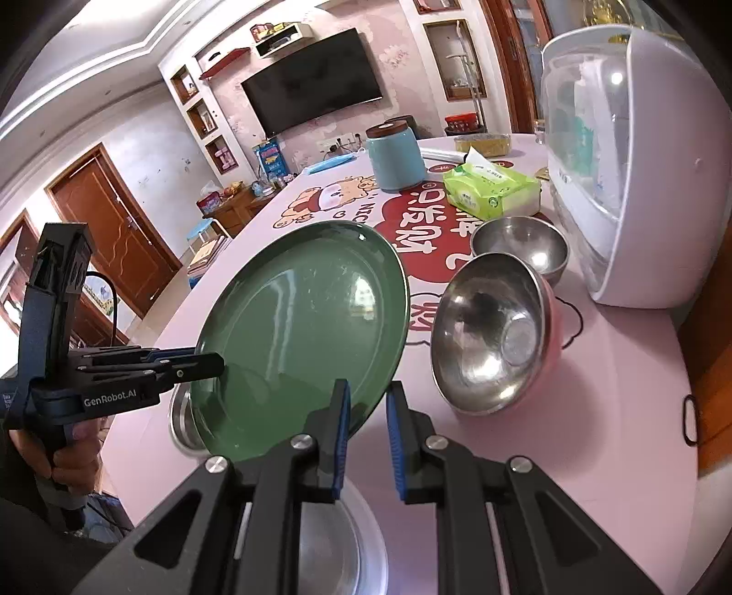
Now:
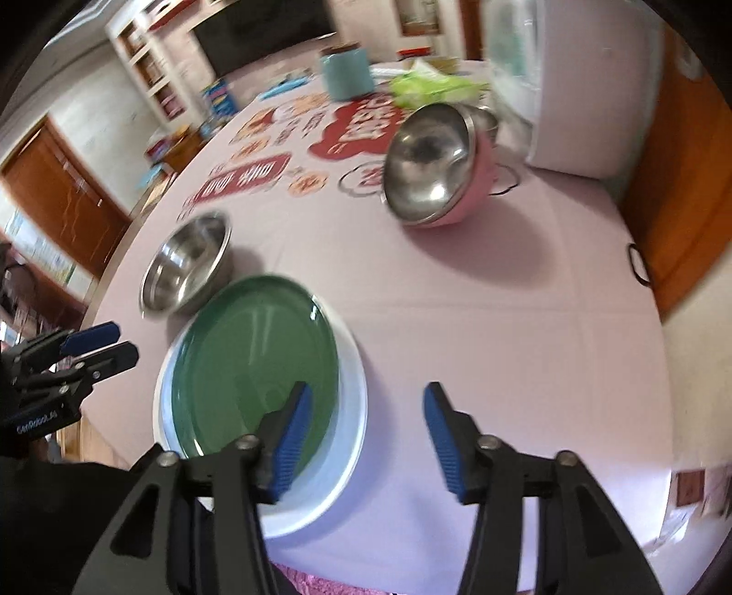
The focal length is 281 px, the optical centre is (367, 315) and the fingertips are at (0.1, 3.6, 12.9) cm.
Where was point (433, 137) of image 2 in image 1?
[493, 295]
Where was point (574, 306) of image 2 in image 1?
[614, 492]
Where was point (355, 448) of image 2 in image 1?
out of view
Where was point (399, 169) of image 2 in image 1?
[450, 335]
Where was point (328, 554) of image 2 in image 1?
out of view
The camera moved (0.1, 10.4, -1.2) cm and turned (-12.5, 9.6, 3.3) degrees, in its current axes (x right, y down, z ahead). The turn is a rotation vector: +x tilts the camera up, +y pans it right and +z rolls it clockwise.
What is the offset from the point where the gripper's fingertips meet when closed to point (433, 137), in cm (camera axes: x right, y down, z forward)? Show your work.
In image 1: (493, 295)
Lens distortion: too large to triangulate
Depth ≈ 22.1 cm
Right of the camera ≈ 6.2 cm
Down from the camera ≈ -16.8 cm
Offset = (right, down, depth) − fingertips = (6.2, -16.8, 22.1) − (0.1, 3.6, 12.9) = (6.1, -20.4, 9.2) cm
Between the fingers? no
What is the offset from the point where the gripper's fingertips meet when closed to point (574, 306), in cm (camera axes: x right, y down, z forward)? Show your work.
In image 1: (614, 492)
Lens distortion: too large to triangulate
Depth ≈ 19.0 cm
Right of the camera ≈ 17.6 cm
Down from the camera ≈ -0.7 cm
Offset = (right, down, depth) − fingertips = (17.6, -0.7, 19.0) − (0.1, 3.6, 12.9) = (17.5, -4.3, 6.1) cm
Between the fingers? no
